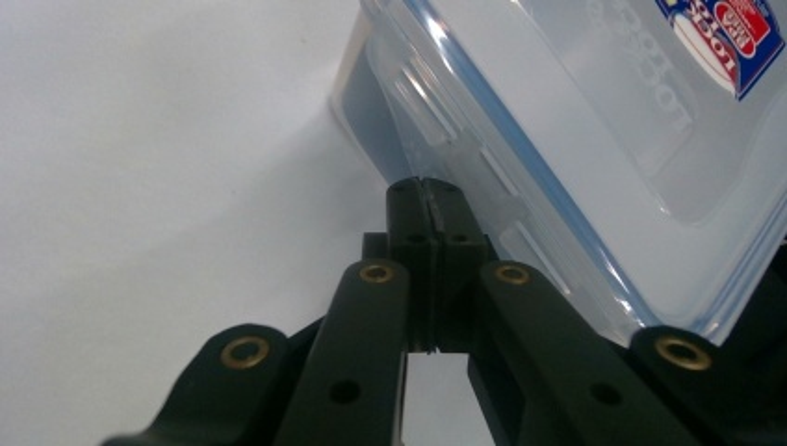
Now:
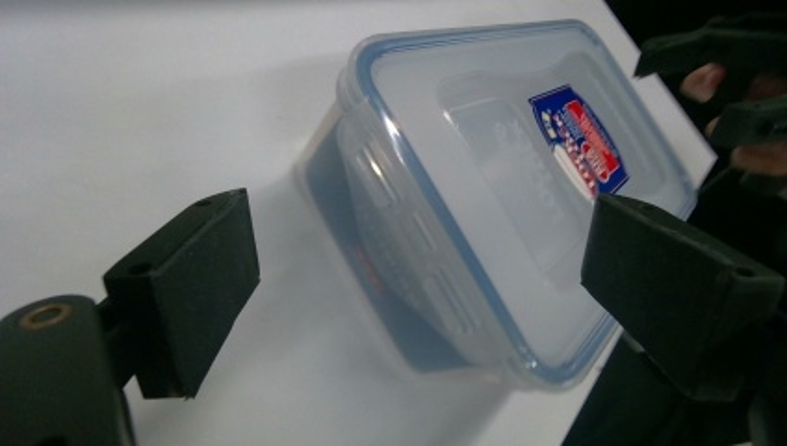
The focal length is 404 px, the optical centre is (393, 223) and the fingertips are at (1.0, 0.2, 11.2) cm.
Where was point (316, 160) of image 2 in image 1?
[351, 90]
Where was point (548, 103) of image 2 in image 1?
out of view
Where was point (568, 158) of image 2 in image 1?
[695, 32]
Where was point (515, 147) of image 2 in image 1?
[615, 28]
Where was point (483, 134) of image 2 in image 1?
[566, 13]
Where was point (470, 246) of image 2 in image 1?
[559, 181]
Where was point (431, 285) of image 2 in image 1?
[511, 239]
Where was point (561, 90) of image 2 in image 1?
out of view
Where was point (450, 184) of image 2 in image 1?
[524, 96]
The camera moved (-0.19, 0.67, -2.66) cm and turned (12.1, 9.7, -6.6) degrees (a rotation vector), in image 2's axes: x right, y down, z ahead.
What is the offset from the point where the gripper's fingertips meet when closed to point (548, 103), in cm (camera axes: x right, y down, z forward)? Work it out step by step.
In image 1: out of view, so can't triangulate
Depth: about 17.0 cm
Right of the camera = (x - centre x) * depth / focal length = (548 - 393) * 17.0 / 404 = 6.5 cm
Down from the camera = (y - centre y) * depth / focal length = (103 - 223) * 17.0 / 404 = -5.0 cm
From the fingertips = (right, down, depth) - fingertips = (6.5, -5.0, 17.0) - (1.0, 0.2, 11.2) = (5.5, -5.2, 5.8) cm
Would the fingertips close on that exact spot? no
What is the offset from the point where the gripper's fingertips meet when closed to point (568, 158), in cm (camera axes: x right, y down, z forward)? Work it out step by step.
In image 1: (695, 32)
Lens distortion: small
With the camera's turn undone = (695, 32) rotated by (-12.1, -9.7, 6.6) degrees = (597, 167)
Shift in x = 597 - 568 = 29 px
Pixels from centre = 597 - 393 = 204 px
Depth = (focal length * move right - pixels from centre * move ahead) / shift = (404 * (-0.19) - 204 * (-2.66)) / 29 = (-76.76 - (-542.64)) / 29 = 465.88 / 29 = 16.1 cm
Right of the camera = (x - centre x) * depth / focal length = (568 - 393) * 16.1 / 404 = 7.0 cm
Down from the camera = (y - centre y) * depth / focal length = (158 - 223) * 16.1 / 404 = -2.6 cm
From the fingertips = (right, down, depth) - fingertips = (7.0, -2.6, 16.1) - (1.0, 0.2, 11.2) = (6.0, -2.8, 4.9) cm
Would the fingertips close on that exact spot? no
